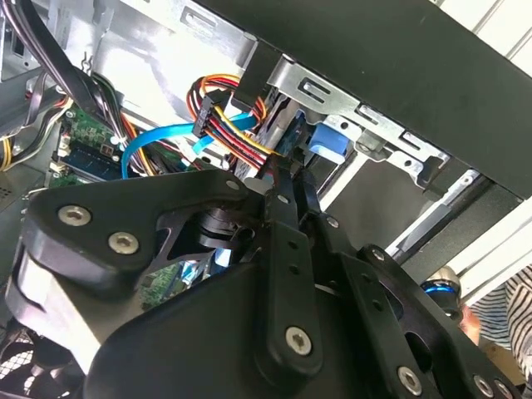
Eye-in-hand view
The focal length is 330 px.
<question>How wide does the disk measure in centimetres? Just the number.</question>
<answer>1.7</answer>
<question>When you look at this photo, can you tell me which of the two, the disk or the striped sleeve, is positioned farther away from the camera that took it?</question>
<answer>striped sleeve</answer>
